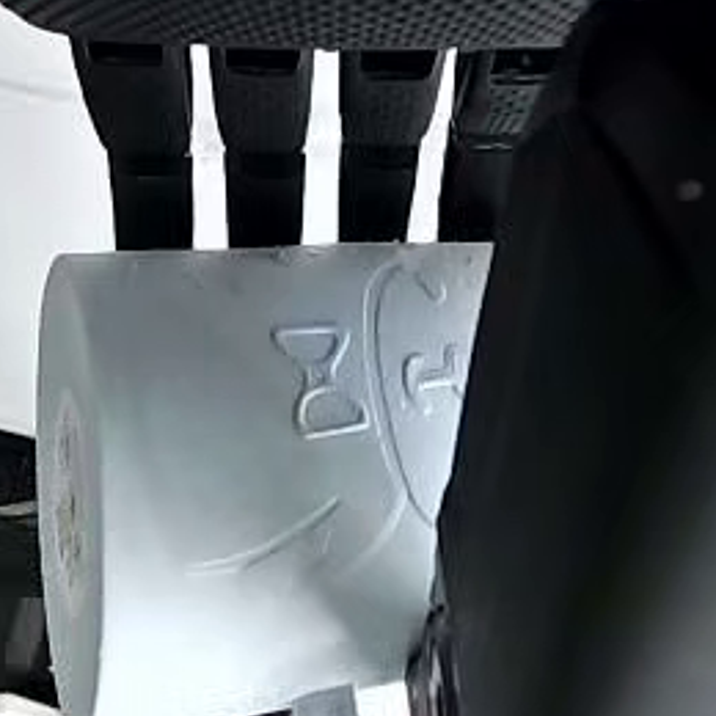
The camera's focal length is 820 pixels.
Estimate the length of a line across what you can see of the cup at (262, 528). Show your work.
Physical size ~ 6.5 cm
Edges: (262, 251), (262, 714)
Apparent size = 714 - 251 = 463 px
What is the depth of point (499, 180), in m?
0.14
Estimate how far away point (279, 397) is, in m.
0.11
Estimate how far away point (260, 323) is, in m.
0.12
